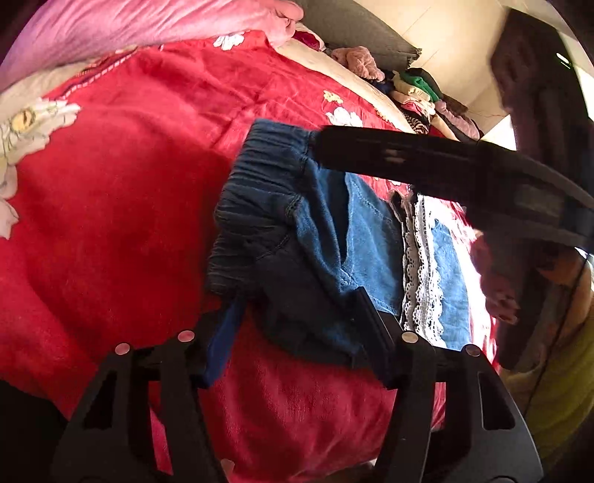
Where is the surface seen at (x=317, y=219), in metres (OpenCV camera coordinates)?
(0.010, -0.009, 0.112)

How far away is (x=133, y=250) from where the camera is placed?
9.8 centimetres

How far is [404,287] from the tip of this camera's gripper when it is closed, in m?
0.112

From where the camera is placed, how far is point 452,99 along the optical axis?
141.0 cm

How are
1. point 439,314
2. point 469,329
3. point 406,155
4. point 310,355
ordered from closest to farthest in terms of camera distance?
point 406,155 < point 310,355 < point 439,314 < point 469,329

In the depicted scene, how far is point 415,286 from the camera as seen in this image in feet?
0.615

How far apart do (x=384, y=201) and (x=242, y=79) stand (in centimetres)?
23.7

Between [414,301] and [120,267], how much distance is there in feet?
0.720

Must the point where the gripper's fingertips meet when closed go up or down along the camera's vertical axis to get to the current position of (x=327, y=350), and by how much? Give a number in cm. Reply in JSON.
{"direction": "down", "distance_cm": 3.1}

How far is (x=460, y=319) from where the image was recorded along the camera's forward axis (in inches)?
8.89

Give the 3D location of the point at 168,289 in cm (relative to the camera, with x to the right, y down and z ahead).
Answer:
(-6.5, 2.7, 10.1)

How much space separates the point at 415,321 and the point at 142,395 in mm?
199

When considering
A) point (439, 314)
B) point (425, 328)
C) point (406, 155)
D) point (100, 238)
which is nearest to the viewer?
point (406, 155)

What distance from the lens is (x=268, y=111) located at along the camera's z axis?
243 millimetres

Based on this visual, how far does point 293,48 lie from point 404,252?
1.062 meters

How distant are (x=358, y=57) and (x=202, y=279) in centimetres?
182.0

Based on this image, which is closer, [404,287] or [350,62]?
[404,287]

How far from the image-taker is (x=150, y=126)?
134mm

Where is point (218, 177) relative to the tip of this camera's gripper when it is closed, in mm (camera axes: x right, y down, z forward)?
(-54, -77, 20)

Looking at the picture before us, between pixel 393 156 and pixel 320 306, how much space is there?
7.7cm

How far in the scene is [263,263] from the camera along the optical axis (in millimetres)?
107

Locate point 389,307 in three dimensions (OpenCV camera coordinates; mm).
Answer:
(74, 56, 166)

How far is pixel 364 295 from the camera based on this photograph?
104 mm

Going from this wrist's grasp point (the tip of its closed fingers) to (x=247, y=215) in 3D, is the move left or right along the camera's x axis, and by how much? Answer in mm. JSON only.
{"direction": "left", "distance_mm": 22}

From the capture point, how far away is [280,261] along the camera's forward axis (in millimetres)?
106

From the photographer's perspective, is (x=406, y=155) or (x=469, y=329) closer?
(x=406, y=155)
